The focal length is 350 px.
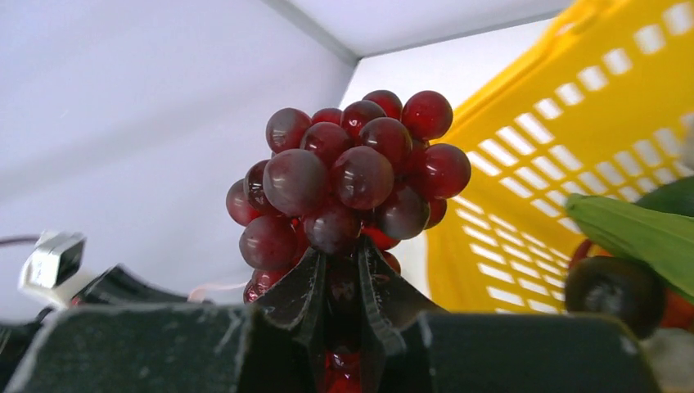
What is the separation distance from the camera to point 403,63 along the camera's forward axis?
2.576ft

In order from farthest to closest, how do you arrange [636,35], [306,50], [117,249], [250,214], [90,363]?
[306,50] → [117,249] → [636,35] → [250,214] → [90,363]

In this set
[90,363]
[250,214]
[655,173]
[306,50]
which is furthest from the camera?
[306,50]

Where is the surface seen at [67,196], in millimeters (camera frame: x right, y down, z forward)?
(-564, 1, 717)

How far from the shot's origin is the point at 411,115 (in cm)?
14.3

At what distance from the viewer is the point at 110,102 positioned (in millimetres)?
721

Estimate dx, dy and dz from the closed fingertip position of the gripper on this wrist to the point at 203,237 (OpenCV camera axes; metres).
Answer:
(-0.348, 0.085, 0.726)

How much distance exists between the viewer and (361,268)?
0.103 m

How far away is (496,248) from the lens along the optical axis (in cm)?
27.5

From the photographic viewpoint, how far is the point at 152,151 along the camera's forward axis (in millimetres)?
779

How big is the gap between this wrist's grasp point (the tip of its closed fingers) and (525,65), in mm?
184

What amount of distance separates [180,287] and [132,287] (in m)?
0.512

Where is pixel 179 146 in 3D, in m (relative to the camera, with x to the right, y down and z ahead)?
(-0.375, -0.112, 0.806)

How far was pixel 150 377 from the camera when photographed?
0.029m

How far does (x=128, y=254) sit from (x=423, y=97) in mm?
853

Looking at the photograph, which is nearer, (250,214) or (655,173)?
(250,214)

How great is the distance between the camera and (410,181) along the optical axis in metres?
0.133

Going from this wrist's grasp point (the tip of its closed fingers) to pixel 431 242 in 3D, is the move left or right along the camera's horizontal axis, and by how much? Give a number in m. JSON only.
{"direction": "right", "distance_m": 0.063}

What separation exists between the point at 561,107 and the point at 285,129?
0.678ft

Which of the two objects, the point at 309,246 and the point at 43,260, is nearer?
the point at 309,246

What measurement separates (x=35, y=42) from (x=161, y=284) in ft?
1.798

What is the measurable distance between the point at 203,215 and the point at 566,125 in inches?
31.56

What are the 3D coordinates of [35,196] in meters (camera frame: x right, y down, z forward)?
(-0.606, 0.001, 0.691)

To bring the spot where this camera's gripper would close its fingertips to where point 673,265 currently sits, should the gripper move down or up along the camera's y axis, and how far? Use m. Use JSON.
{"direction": "down", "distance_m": 0.028}

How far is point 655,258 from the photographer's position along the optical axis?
0.233 m

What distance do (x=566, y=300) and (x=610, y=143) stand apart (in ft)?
0.417
